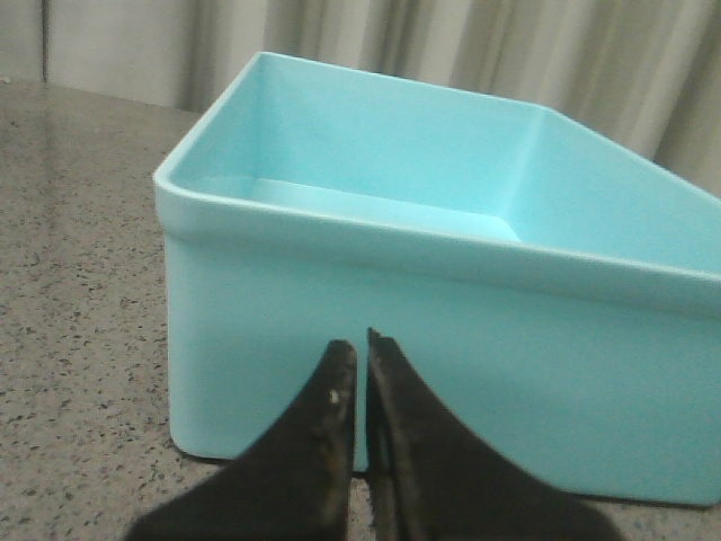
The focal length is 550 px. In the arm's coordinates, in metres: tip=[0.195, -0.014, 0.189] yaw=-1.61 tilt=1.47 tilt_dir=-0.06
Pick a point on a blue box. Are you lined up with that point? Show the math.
Blue box: at (536, 264)
Where the gripper would land if it went straight down: below the image
Gap right in the image ≈ 0.046 m
Gap up in the image ≈ 0.047 m
Image right, in the arm's axes = (cos(yaw), sin(yaw)) = (cos(-1.61), sin(-1.61)) = (-0.039, -0.999)
Image up, in the arm's axes = (-sin(yaw), cos(yaw)) = (0.999, -0.039)
Move = gap right * image right + gap up * image up = 0.046 * (-0.039, -0.999) + 0.047 * (0.999, -0.039) = (0.045, -0.048) m
New position = tip + move = (0.195, -0.014) + (0.045, -0.048) = (0.240, -0.062) m
Length of the move = sqrt(0.045^2 + (-0.048)^2) = 0.066 m
Lined up (within 0.02 m)? 0.066 >= 0.02, so no
